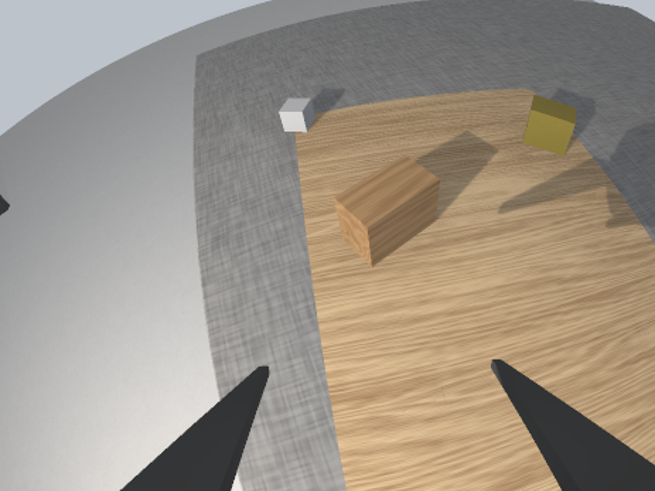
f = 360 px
the block at (x=388, y=208) range from camera - 22.6 cm
distant one of the spot at pixel (x=217, y=195), the spot at pixel (x=567, y=326) - the spot at pixel (x=217, y=195)
larger camera distance the cube at (x=297, y=115) or the spot at pixel (x=449, y=389) - the cube at (x=297, y=115)
depth to the spot at pixel (x=584, y=300) - 20.8 cm
the spot at pixel (x=625, y=149) depth - 29.1 cm
distant one of the spot at pixel (x=406, y=170), the spot at pixel (x=197, y=354) - the spot at pixel (x=197, y=354)
line length the block at (x=388, y=208) to the cube at (x=297, y=115) - 17.7 cm
